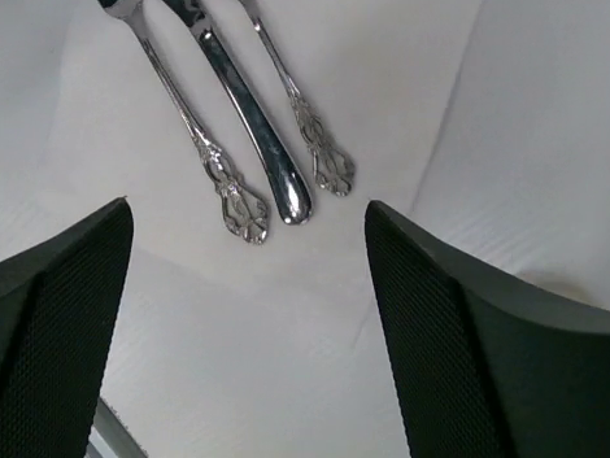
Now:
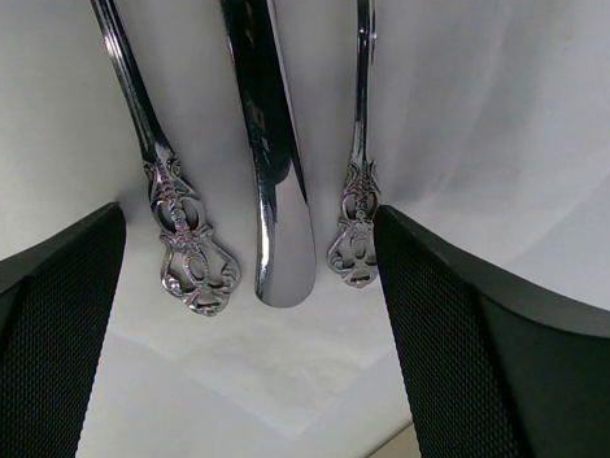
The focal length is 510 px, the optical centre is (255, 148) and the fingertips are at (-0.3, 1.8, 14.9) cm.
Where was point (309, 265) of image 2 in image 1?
[303, 185]
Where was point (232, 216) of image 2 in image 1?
[249, 164]
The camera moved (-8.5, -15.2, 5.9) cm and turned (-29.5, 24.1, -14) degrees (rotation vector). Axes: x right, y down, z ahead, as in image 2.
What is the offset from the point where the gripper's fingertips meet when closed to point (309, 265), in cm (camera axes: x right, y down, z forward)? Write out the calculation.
Same point in image 1: (303, 185)
Lens distortion: small
With the camera's turn undone = (303, 185) rotated by (29.5, -24.1, 14) degrees = (97, -118)
Parallax in y = -118 - 265 = -383 px
Pixels from centre = -118 - 148 = -266 px
Depth = (focal length * move down - pixels from centre * move ahead) / parallax = (510 * (-15.2) - (-266) * 5.9) / (-383) = (-7752 - (-1569.4)) / (-383) = -6182.6 / (-383) = 16.1 cm
Right of the camera = (x - centre x) * depth / focal length = (309 - 255) * 16.1 / 510 = 1.7 cm
Down from the camera = (y - centre y) * depth / focal length = (265 - 148) * 16.1 / 510 = 3.7 cm
From the fingertips = (right, down, depth) - fingertips = (1.7, 3.7, 16.1) - (-0.3, 1.8, 14.9) = (2.0, 1.9, 1.2) cm
Between the fingers? no
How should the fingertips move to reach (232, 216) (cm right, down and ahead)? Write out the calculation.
Same point in image 1: (249, 164)
Lens distortion: small
With the camera's turn undone = (249, 164) rotated by (29.5, -24.1, 14) degrees = (33, -170)
Parallax in y = -170 - 216 = -386 px
Pixels from centre = -170 - 148 = -318 px
Depth = (focal length * move down - pixels from centre * move ahead) / parallax = (510 * (-15.2) - (-318) * 5.9) / (-386) = (-7752 - (-1876.2)) / (-386) = -5875.8 / (-386) = 15.2 cm
Right of the camera = (x - centre x) * depth / focal length = (232 - 255) * 15.2 / 510 = -0.7 cm
Down from the camera = (y - centre y) * depth / focal length = (216 - 148) * 15.2 / 510 = 2.0 cm
From the fingertips = (right, down, depth) - fingertips = (-0.7, 2.0, 15.2) - (-0.3, 1.8, 14.9) = (-0.4, 0.2, 0.3) cm
Between the fingers? yes
